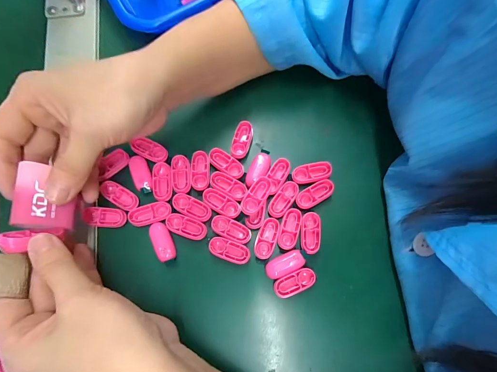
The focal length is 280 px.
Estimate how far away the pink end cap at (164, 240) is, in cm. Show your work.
Edges: (155, 222), (169, 261)
True size ≈ 3.3 cm
Size in pixels = √((169 − 155)² + (261 − 222)²) = 41 px
Distance = focal length × true size / size in pixels = 280 × 3.3 / 41 = 22.5 cm
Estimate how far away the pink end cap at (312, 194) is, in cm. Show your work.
Edges: (296, 205), (333, 183)
True size ≈ 3.7 cm
Size in pixels = √((333 − 296)² + (205 − 183)²) = 43 px
Distance = focal length × true size / size in pixels = 280 × 3.7 / 43 = 24.1 cm
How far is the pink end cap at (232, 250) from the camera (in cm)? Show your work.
Edges: (208, 243), (250, 258)
True size ≈ 3.5 cm
Size in pixels = √((250 − 208)² + (258 − 243)²) = 45 px
Distance = focal length × true size / size in pixels = 280 × 3.5 / 45 = 21.8 cm
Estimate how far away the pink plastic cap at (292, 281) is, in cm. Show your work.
Edges: (275, 293), (315, 273)
True size ≈ 3.5 cm
Size in pixels = √((315 − 275)² + (293 − 273)²) = 45 px
Distance = focal length × true size / size in pixels = 280 × 3.5 / 45 = 21.8 cm
